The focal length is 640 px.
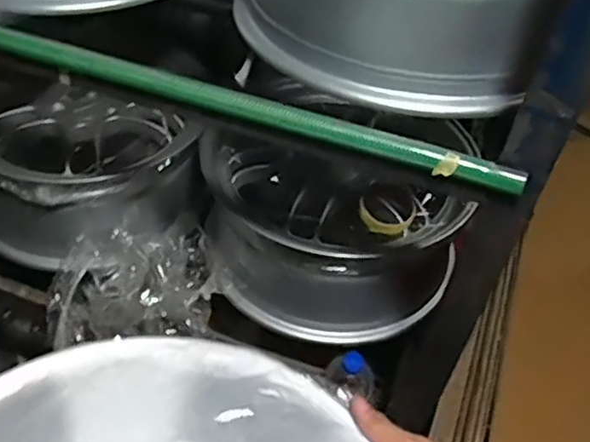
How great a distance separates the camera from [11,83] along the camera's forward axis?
1204mm

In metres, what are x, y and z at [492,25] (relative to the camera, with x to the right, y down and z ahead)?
(0.196, -0.194, 0.624)

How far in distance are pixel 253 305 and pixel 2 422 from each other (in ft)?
1.819

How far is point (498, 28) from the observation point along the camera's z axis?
0.628 metres

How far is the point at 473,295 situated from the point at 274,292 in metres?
0.414

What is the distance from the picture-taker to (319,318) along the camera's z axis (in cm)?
107.8

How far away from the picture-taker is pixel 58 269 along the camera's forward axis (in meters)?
1.105

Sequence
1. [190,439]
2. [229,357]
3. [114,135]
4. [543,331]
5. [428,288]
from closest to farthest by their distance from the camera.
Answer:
[190,439], [229,357], [428,288], [114,135], [543,331]

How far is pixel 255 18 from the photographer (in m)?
0.745

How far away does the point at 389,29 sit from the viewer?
2.077 feet

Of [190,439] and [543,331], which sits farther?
[543,331]

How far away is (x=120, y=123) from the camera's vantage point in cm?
110.9

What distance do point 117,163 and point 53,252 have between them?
206 mm

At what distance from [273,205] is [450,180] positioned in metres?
0.431

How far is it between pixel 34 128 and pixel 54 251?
0.221 meters

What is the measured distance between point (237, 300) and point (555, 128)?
674 millimetres

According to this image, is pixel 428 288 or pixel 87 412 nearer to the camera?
pixel 87 412

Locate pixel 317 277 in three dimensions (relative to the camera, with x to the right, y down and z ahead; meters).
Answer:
(0.035, 0.084, 1.025)

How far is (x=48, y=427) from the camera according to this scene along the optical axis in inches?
22.49

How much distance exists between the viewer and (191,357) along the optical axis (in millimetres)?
638

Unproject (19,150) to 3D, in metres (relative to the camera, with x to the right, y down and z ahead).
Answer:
(-0.486, -0.126, 1.120)

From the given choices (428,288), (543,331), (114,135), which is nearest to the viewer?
(428,288)
